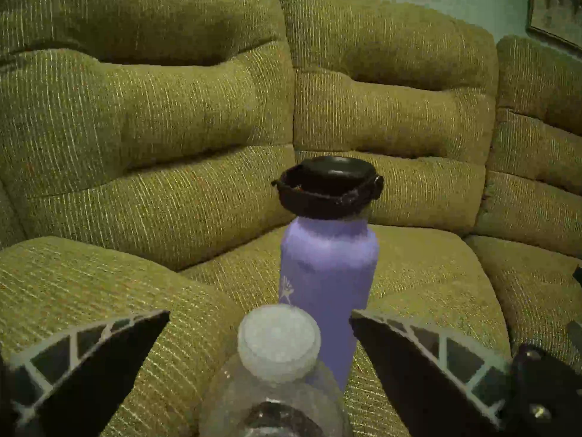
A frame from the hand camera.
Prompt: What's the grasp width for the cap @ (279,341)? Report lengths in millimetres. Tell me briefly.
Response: A gripper closing on the cap @ (279,341) needs an opening of about 27 millimetres.

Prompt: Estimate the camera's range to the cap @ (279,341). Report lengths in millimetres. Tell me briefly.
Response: Relative to the camera, the cap @ (279,341) sits at a depth of 93 millimetres.

